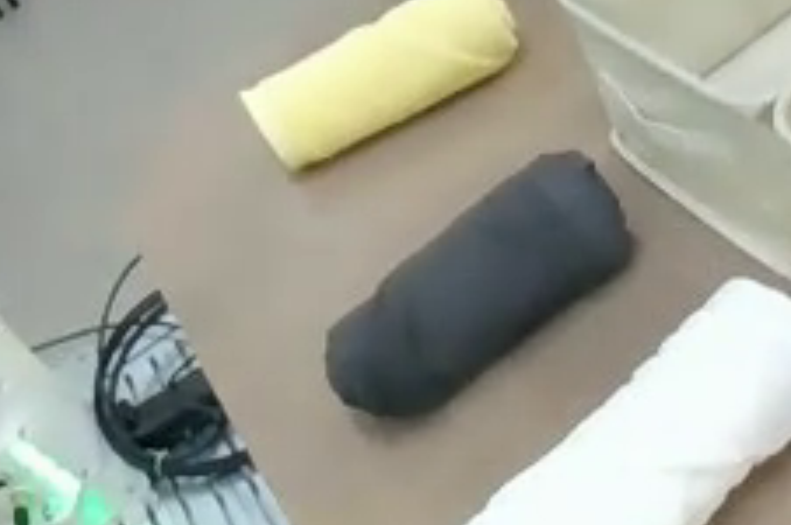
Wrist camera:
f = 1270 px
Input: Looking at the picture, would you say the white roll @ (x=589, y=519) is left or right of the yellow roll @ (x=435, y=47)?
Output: right
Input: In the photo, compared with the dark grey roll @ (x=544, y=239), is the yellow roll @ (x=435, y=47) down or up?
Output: up
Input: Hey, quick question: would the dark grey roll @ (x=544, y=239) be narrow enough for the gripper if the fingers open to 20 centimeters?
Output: yes
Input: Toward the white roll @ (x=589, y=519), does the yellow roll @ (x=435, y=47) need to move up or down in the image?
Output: down
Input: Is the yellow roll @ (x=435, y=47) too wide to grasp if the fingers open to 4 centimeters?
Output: yes
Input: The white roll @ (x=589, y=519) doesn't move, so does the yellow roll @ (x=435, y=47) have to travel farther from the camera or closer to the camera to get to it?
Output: closer
